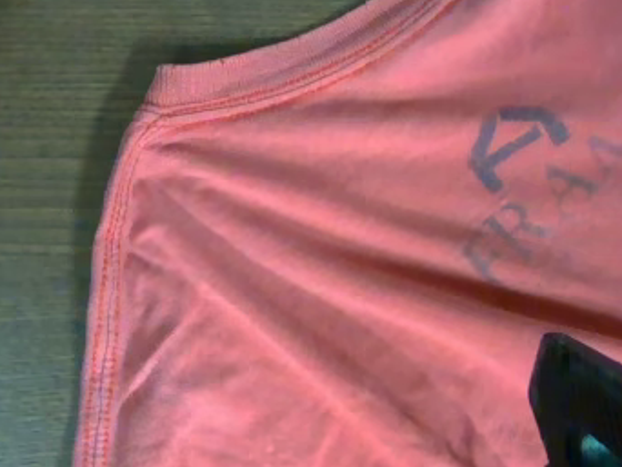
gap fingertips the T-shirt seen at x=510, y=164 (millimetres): 175
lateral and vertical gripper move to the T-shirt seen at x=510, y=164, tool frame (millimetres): right: 103, then down: 32
